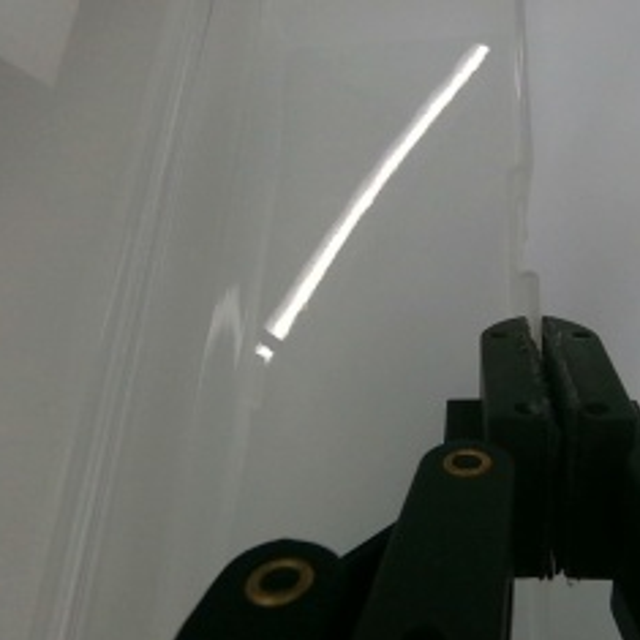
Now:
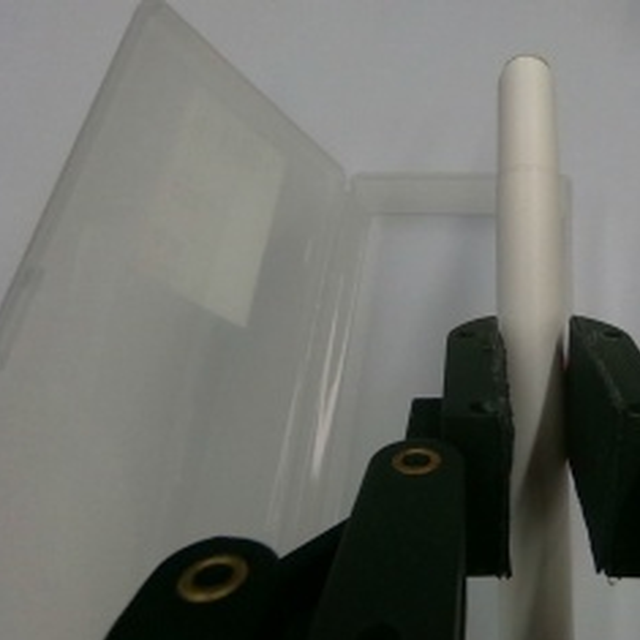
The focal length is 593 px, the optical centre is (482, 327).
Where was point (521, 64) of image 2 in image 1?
out of view
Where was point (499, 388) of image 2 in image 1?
on the gripper
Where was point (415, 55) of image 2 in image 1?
out of view
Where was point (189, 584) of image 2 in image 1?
on the gripper
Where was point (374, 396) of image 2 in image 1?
out of view
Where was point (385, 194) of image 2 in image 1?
out of view
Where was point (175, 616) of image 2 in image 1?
on the gripper
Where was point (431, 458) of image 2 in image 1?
on the gripper
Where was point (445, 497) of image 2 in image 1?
on the gripper
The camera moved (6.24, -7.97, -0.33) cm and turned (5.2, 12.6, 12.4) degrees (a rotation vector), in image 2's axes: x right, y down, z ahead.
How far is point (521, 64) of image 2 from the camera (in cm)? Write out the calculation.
In image 1: out of view, so can't triangulate
Depth: about 11.3 cm
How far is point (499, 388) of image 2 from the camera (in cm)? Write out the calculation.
In image 1: it moves with the camera, so can't triangulate
Depth: about 7.9 cm
